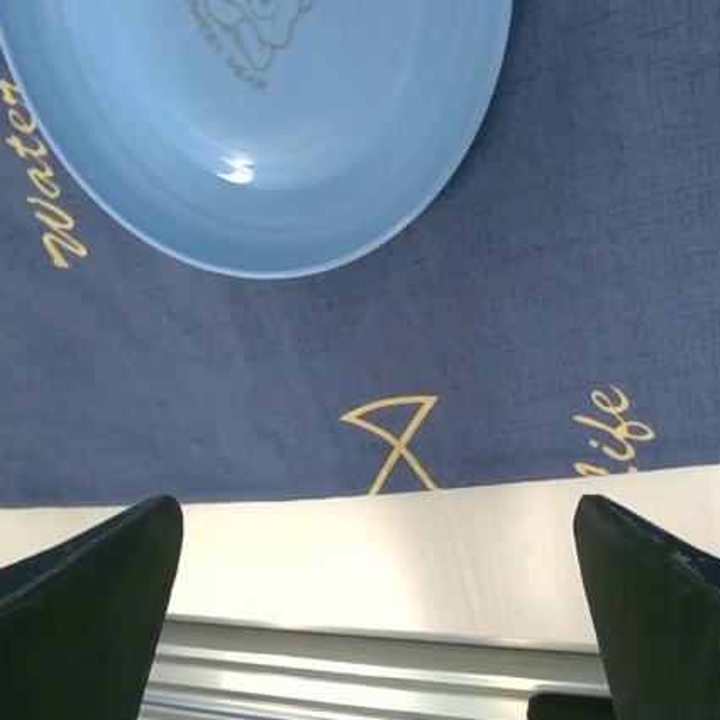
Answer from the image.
Would the tool's pointing direction hit within 2.9cm of the light blue plate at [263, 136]? Write 1 for yes and 0 for no.
Answer: 0
Are my finger tips less than 33cm off from the dark blue cloth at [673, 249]? Write 1 for yes and 0 for no.
Answer: 1
How far forward of the tool tip is the light blue plate, along the tool axis?
Answer: ~17.8cm
